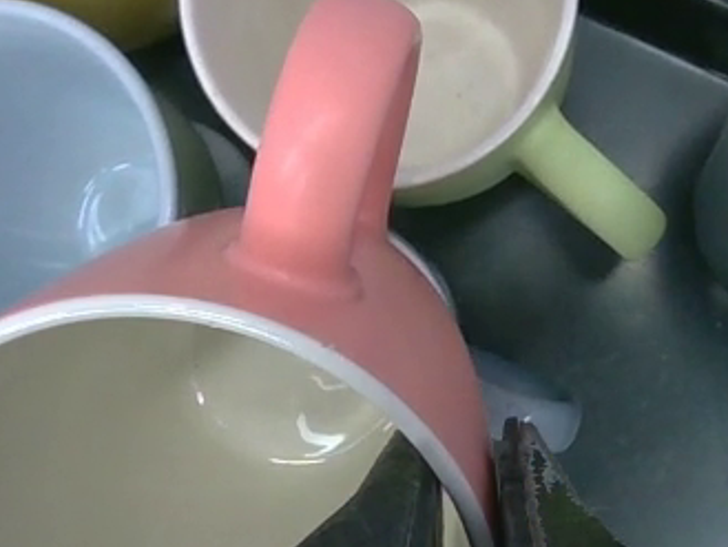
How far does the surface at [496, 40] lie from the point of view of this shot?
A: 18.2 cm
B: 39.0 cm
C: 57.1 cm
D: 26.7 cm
D: 26.7 cm
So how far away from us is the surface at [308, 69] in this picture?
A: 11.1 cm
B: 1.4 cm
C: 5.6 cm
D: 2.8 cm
A: 11.1 cm
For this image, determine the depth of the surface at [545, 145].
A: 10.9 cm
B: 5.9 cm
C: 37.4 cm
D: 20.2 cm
D: 20.2 cm
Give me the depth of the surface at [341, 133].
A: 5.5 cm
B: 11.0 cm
B: 11.0 cm
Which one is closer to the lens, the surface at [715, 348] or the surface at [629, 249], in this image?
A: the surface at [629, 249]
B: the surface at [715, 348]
A: the surface at [629, 249]
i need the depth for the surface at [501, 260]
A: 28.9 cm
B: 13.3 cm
A: 28.9 cm
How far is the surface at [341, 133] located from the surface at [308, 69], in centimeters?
0.8 cm
